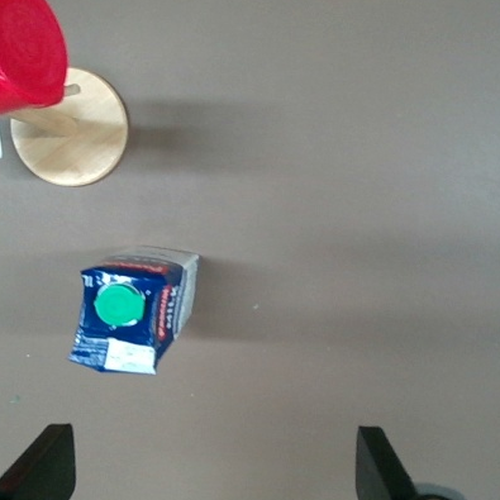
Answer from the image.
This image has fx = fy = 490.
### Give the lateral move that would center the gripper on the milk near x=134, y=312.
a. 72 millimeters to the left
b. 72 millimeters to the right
a

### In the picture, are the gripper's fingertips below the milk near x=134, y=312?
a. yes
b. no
a

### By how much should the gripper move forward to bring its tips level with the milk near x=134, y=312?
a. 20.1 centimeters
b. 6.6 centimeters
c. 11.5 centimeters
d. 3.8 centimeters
a

